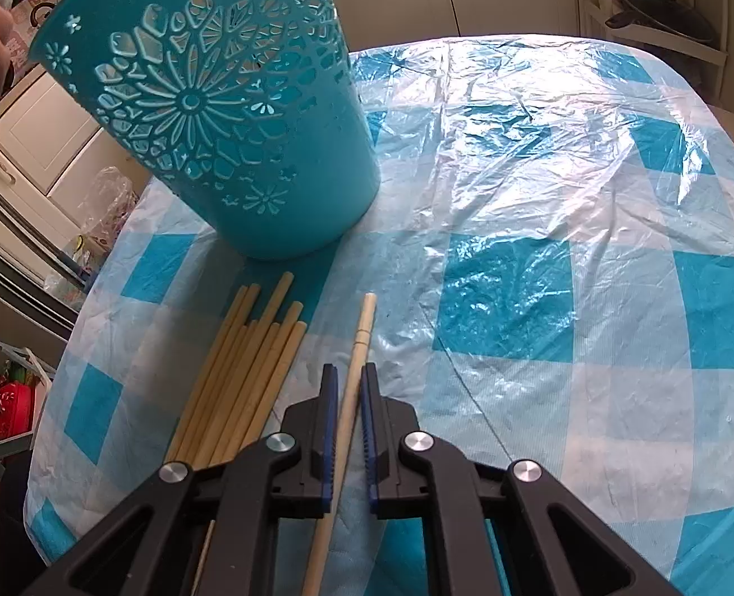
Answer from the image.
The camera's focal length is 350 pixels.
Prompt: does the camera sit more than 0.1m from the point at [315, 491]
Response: no

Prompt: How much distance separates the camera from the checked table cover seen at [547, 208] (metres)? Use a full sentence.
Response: From the lens, the checked table cover seen at [547, 208] is about 0.146m away.

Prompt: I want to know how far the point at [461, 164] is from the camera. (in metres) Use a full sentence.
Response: The point at [461, 164] has a depth from the camera of 0.175m.

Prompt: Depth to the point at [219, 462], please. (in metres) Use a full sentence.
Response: The depth of the point at [219, 462] is 0.127m.

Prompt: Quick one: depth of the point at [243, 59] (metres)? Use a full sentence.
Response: The estimated depth of the point at [243, 59] from the camera is 0.085m.

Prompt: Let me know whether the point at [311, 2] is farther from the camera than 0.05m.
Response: yes

